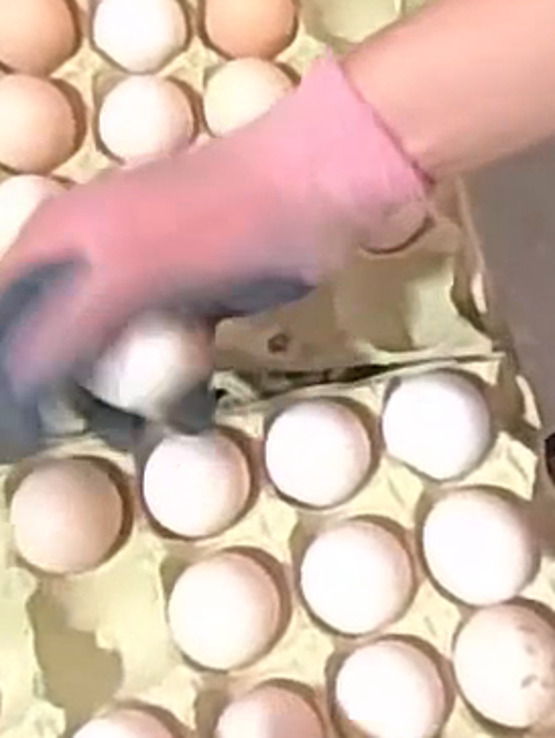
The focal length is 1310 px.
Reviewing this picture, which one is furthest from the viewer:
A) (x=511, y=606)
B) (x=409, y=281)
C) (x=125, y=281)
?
(x=409, y=281)

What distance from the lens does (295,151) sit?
393mm

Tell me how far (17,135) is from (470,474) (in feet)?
0.790

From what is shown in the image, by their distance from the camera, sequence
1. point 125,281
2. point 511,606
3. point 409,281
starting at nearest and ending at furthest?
1. point 125,281
2. point 511,606
3. point 409,281

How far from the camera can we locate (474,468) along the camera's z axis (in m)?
0.533

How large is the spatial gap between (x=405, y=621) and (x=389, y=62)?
22.2cm

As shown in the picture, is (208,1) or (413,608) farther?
(208,1)

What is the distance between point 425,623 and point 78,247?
0.203 meters

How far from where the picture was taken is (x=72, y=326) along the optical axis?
391 millimetres

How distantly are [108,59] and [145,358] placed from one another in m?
0.222

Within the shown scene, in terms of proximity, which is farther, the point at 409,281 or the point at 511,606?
the point at 409,281

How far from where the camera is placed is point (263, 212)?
0.389m

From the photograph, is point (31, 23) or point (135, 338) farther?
point (31, 23)

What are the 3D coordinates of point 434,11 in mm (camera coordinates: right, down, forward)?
(47, -108, 387)

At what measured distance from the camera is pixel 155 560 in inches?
19.75

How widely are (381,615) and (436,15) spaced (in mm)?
234

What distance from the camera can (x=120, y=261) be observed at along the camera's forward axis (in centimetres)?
39.2

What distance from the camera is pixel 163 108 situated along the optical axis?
568mm

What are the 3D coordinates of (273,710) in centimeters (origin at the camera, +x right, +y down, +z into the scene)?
(-0.1, 12.5, 50.0)

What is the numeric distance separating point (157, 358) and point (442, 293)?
0.183 m

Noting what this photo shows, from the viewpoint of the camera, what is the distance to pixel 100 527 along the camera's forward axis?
1.660 ft

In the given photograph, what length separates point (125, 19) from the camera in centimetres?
59.0

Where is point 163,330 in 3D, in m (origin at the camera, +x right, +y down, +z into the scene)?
(-0.035, -0.012, 0.404)
